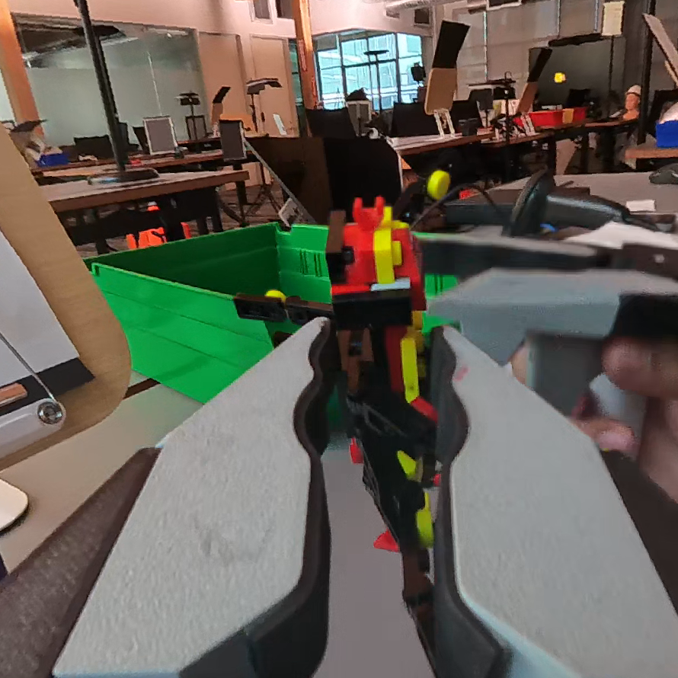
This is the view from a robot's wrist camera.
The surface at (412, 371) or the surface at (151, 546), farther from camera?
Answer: The surface at (412, 371)
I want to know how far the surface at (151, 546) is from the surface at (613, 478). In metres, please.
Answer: 0.064 m
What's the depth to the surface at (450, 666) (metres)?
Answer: 0.073 m
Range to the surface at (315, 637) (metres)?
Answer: 0.075 m
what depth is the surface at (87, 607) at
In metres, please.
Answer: 0.071 m
